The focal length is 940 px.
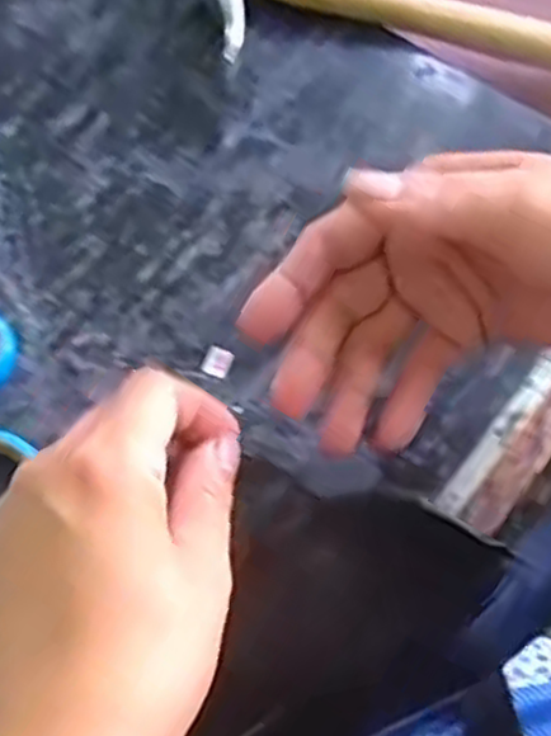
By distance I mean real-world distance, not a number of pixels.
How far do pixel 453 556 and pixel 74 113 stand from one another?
26.5cm

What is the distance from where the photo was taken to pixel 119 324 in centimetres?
39.9

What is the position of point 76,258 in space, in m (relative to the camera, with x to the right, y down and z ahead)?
(-0.087, -0.048, 0.411)

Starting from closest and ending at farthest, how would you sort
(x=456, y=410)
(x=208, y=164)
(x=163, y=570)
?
(x=163, y=570) → (x=456, y=410) → (x=208, y=164)

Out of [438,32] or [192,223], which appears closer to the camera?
[192,223]

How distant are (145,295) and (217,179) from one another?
66 millimetres

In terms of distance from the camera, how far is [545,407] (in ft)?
1.391

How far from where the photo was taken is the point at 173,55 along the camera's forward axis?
1.511 feet

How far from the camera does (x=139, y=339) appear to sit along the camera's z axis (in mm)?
397

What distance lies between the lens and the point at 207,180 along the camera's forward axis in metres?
0.434

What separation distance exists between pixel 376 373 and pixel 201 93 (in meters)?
0.189

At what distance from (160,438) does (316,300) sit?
0.312ft

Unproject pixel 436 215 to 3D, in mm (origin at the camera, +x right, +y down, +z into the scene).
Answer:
(46, -43, 279)

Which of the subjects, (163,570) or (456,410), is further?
(456,410)

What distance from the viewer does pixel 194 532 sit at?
26.6cm

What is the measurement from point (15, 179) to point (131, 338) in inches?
3.73

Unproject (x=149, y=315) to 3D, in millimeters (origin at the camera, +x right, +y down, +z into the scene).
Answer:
(-54, -22, 403)

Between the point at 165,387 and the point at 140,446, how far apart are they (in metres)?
0.029

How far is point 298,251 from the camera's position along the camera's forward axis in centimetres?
32.0

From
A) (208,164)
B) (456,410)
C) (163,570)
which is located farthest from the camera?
(208,164)

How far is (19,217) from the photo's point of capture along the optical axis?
416 millimetres

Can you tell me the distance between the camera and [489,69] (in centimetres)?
47.5

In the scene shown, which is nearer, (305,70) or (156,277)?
(156,277)
